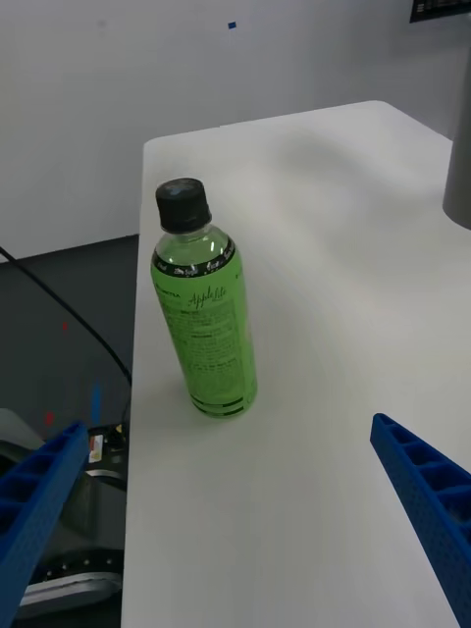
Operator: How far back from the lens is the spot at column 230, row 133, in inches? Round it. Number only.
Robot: 35
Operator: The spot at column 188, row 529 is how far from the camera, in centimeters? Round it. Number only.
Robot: 27
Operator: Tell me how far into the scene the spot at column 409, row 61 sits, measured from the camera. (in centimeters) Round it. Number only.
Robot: 168
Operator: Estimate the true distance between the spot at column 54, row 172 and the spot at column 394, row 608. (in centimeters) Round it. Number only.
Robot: 190
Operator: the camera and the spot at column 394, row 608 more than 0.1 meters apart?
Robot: yes
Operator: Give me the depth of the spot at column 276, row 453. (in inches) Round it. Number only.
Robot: 12
